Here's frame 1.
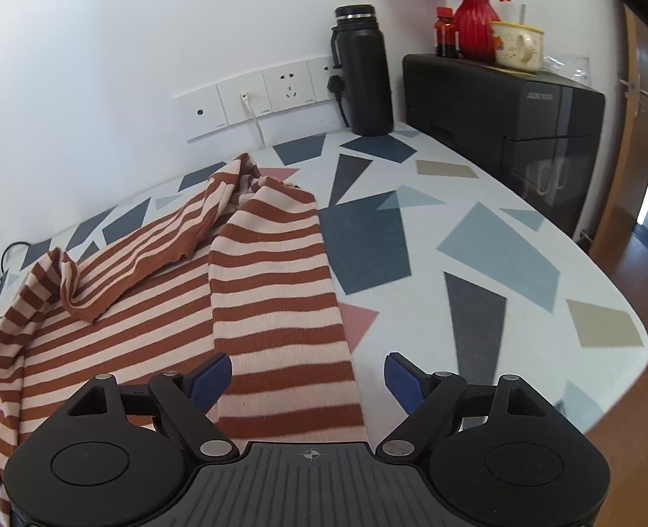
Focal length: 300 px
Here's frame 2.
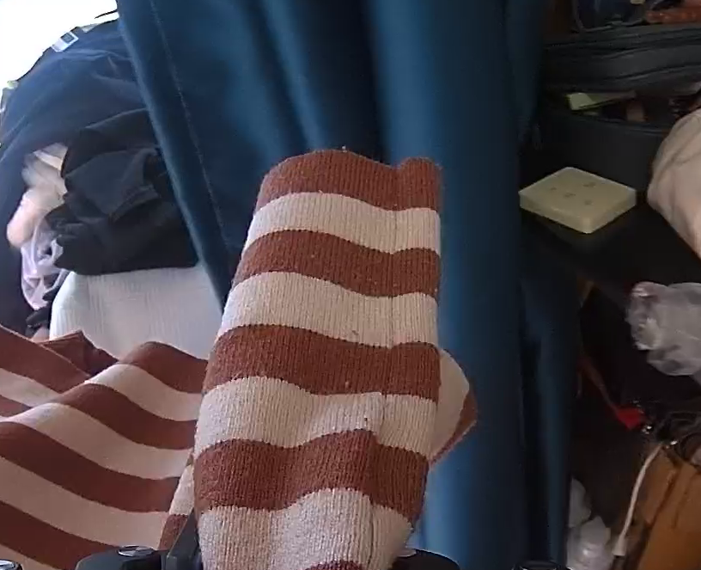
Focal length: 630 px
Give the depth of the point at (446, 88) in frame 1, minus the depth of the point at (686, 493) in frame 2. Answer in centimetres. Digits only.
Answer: -30
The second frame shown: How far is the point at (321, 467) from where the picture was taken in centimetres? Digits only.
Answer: 10
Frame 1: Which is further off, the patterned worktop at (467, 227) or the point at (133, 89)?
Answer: point at (133, 89)
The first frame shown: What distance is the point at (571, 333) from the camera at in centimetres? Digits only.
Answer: 19
